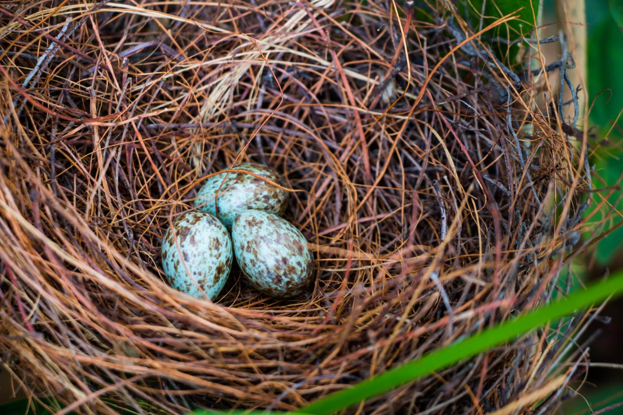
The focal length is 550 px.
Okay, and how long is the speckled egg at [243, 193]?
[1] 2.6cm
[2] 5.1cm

1

